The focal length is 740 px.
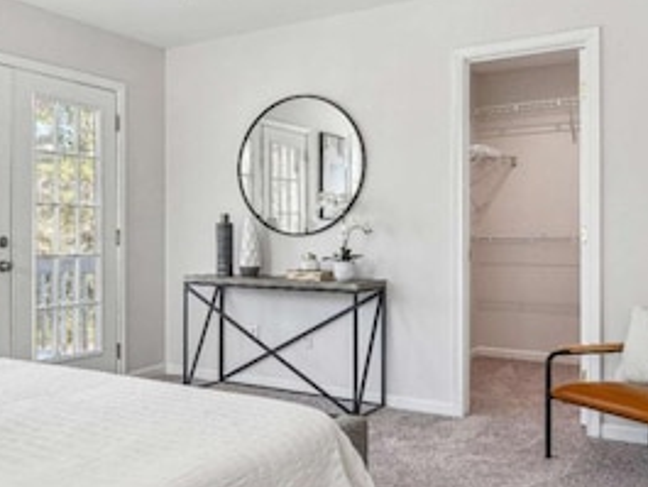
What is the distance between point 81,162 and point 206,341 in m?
1.59

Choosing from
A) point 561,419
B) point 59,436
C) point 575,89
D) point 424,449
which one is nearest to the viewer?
point 59,436

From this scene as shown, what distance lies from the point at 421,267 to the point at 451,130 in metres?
0.82

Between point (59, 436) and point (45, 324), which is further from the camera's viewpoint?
point (45, 324)

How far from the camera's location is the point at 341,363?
4950 mm

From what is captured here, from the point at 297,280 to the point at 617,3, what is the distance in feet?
7.37

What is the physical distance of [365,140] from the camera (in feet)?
15.8

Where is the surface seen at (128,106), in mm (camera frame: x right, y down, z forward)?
(-1389, -968, 5088)

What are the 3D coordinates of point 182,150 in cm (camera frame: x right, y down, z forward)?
(-106, -69, 540)

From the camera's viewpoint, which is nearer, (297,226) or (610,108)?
(610,108)

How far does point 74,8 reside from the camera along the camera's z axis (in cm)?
440

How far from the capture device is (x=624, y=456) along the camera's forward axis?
12.7 feet

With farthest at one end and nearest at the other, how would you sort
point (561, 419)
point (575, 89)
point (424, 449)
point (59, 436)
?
point (575, 89)
point (561, 419)
point (424, 449)
point (59, 436)

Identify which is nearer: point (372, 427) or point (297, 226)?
point (372, 427)

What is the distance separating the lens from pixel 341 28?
4.88m

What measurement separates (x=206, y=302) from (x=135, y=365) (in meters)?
0.69

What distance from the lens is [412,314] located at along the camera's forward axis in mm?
4697

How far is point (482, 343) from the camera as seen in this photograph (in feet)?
23.4

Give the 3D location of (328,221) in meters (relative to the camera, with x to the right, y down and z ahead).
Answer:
(0.00, -0.14, 4.95)

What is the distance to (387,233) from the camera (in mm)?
4769

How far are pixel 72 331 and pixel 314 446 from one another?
3.19 metres

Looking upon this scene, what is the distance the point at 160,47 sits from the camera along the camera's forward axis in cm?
540

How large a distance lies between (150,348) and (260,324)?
0.87m
